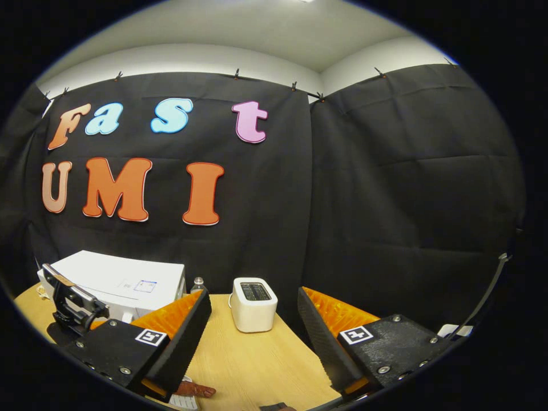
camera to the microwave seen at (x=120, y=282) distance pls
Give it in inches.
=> 10.9 inches.
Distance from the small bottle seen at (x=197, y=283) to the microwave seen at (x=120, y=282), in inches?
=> 10.0 inches.
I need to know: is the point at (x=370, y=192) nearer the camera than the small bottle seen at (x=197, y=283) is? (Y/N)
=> N.
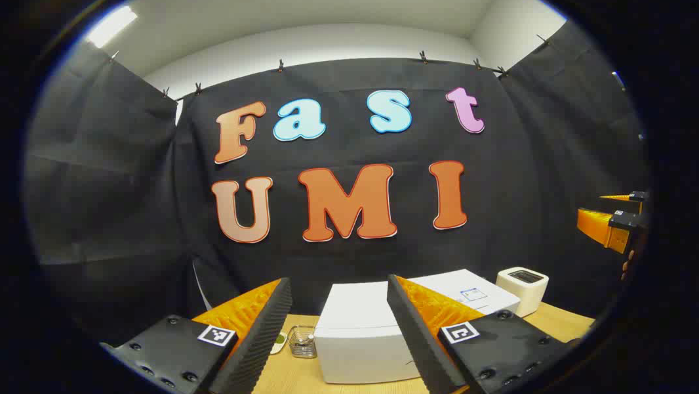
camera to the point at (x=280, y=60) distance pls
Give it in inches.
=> 35.3 inches.
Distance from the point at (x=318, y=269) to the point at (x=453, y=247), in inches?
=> 22.0 inches.
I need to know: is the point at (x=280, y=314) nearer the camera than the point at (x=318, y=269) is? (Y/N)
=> Y.
